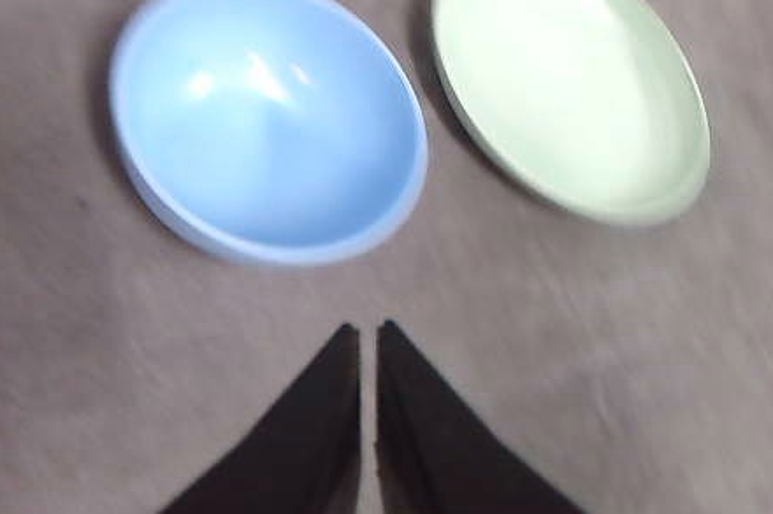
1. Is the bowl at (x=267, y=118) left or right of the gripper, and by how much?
2.0 inches left
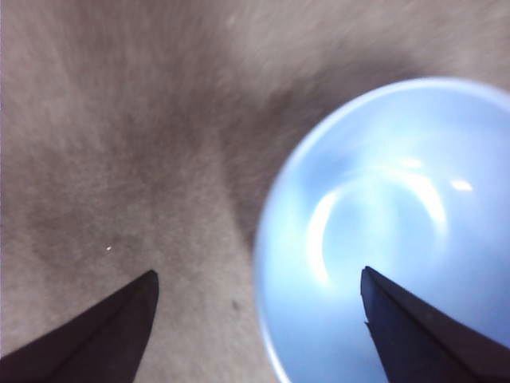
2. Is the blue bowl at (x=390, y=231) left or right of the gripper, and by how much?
2.4 inches right
